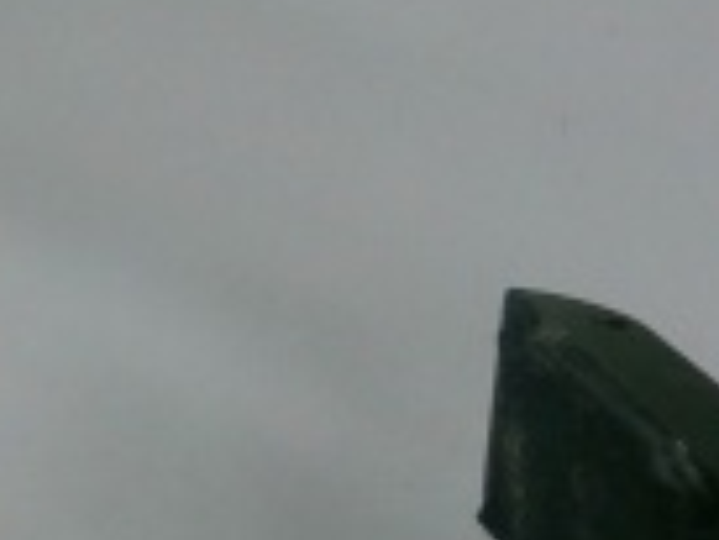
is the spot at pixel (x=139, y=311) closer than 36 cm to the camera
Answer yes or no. Yes
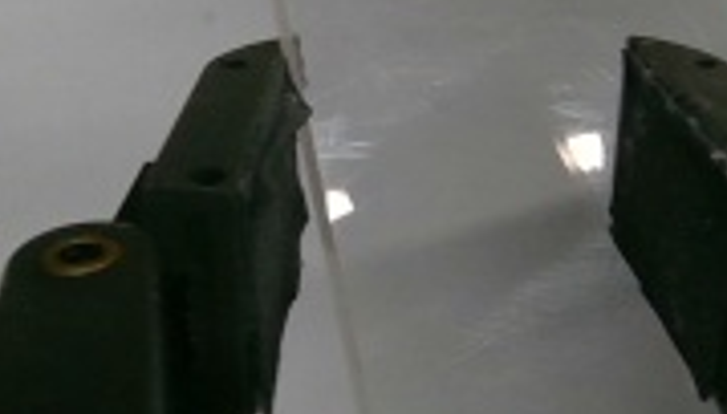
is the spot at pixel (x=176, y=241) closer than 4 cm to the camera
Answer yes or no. No
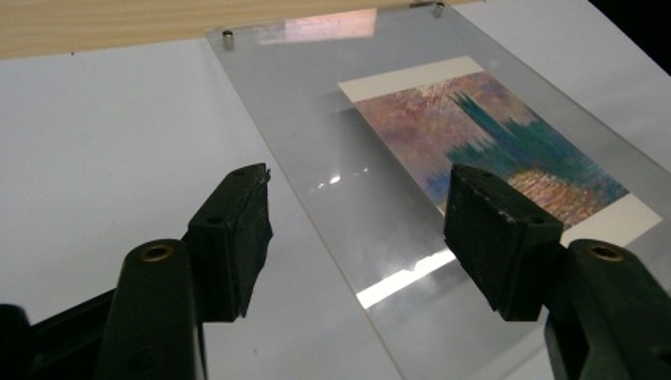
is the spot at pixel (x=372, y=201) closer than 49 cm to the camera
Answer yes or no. Yes
